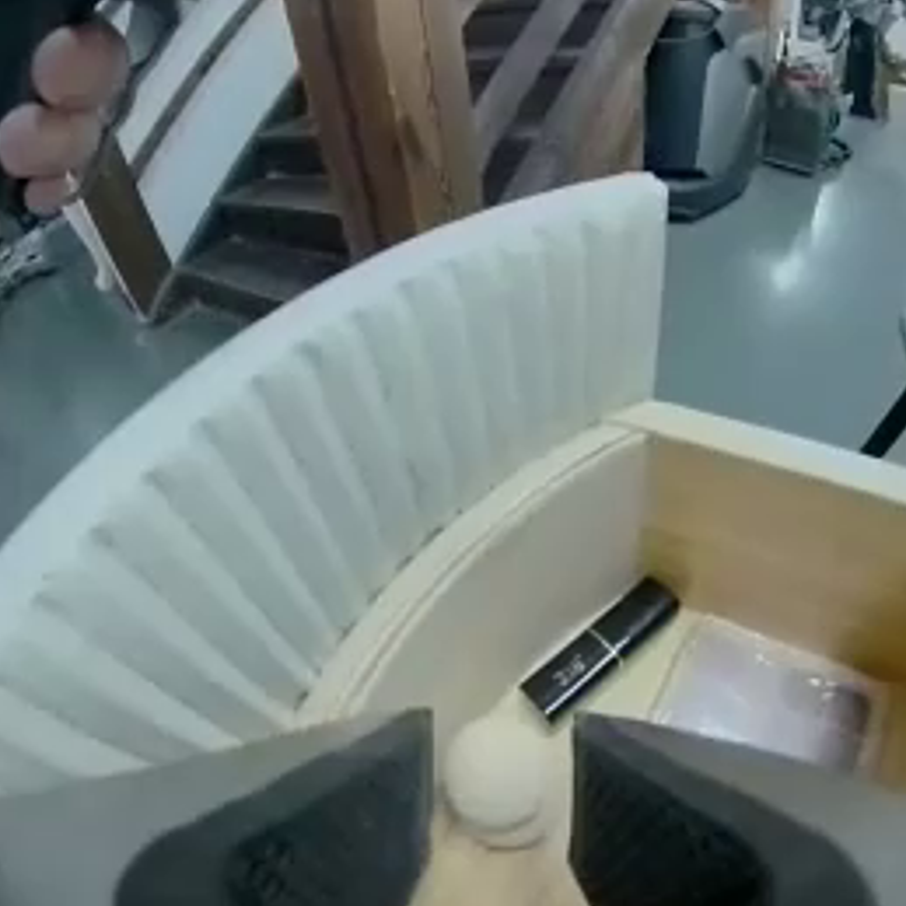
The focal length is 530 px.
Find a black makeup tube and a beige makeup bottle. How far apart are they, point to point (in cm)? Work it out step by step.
Black makeup tube: pixel (603, 645), depth ~ 20.5 cm
Beige makeup bottle: pixel (498, 774), depth ~ 17.8 cm
Gap in the image plane ~ 5.9 cm
Depth gap = 20.5 - 17.8 = 2.7 cm
Straight-line distance = sqrt(gap in the image plane**2 + depth gap**2) = sqrt(5.9**2 + 2.7**2) = 6.5 cm
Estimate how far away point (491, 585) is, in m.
0.155
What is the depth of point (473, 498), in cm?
15.0
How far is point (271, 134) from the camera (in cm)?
158.8
